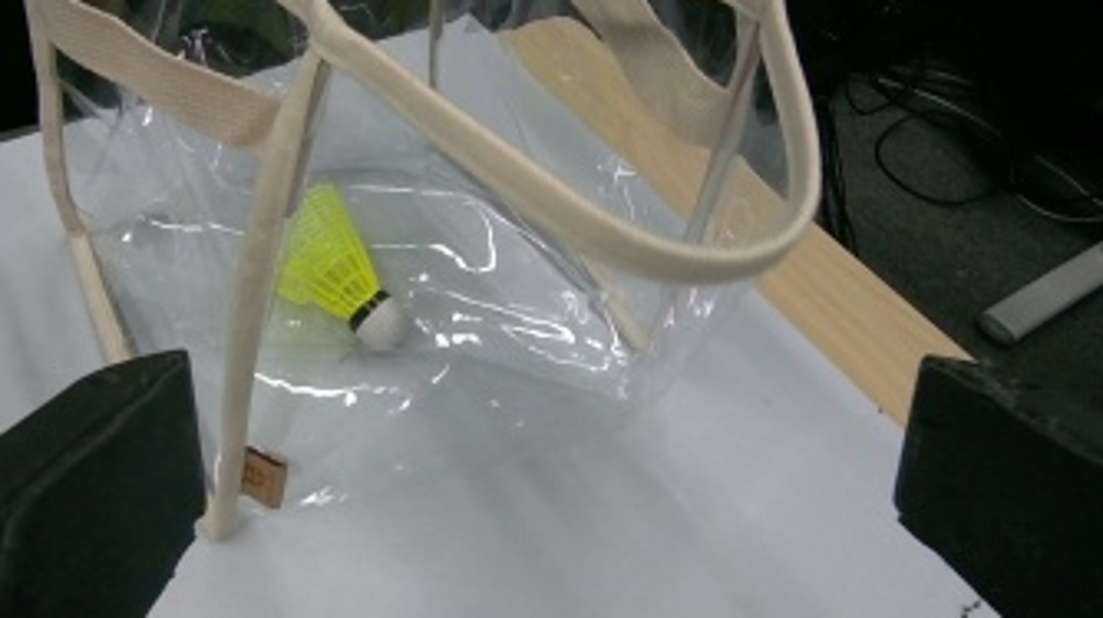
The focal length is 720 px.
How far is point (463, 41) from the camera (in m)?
0.525
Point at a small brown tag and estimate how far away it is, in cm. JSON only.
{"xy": [269, 470], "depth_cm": 27.1}
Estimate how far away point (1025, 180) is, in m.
1.449
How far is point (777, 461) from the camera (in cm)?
34.2
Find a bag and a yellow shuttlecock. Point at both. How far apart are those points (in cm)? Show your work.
Bag: pixel (447, 143), depth ≈ 15.9 cm
Yellow shuttlecock: pixel (331, 279), depth ≈ 34.7 cm
Offset across the image ≈ 6.8 cm
Depth offset = 34.7 - 15.9 = 18.8 cm
Straight-line distance = sqrt(offset across the image^2 + depth offset^2) = sqrt(6.8^2 + 18.8^2) = 20.0 cm
